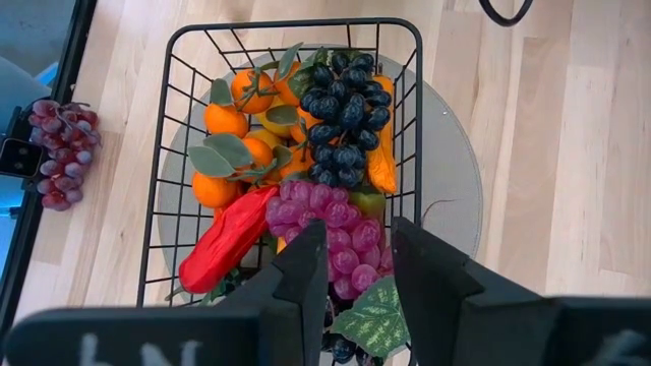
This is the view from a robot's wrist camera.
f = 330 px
Question: What is the maximum extent of the orange wrinkled fruit @ (x=225, y=120)?
Answer: about 4 centimetres

Question: open gripper how much for the red pepper @ (x=222, y=247)?
Answer: about 4 centimetres

Question: The red pepper @ (x=222, y=247) — real length?
Answer: about 12 centimetres

Question: is the orange wrinkled fruit @ (x=225, y=120) over 1 centimetre wide
Answer: yep

Question: Calculate the distance from the orange wrinkled fruit @ (x=225, y=120) to the red pepper @ (x=222, y=247).
Answer: about 12 centimetres

